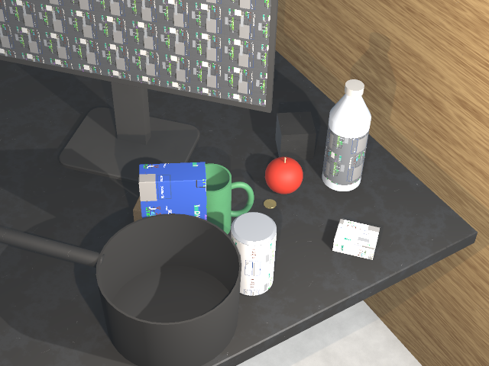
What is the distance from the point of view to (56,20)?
51.61 inches

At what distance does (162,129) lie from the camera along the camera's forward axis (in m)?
1.493

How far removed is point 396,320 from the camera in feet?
6.661

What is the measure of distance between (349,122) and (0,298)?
604 millimetres

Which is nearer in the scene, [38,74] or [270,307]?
[270,307]

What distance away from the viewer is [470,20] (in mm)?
1430

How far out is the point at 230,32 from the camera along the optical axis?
1.231m

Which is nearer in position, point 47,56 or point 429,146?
point 47,56

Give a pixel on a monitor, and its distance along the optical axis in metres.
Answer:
(141, 59), 1.316 metres

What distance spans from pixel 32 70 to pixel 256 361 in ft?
2.914

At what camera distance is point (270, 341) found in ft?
3.887

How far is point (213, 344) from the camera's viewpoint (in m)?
1.122

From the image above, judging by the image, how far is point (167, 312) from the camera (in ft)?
3.938

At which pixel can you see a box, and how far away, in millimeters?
(356, 239), 1281 millimeters

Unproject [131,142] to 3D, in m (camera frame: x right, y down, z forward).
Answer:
(-0.203, -0.072, 1.463)

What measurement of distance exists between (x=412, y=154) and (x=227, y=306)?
0.768 meters

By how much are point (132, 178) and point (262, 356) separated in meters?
0.792

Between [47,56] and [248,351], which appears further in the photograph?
[47,56]

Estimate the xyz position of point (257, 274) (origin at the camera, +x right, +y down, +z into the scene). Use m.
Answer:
(0.019, 0.134, 1.191)
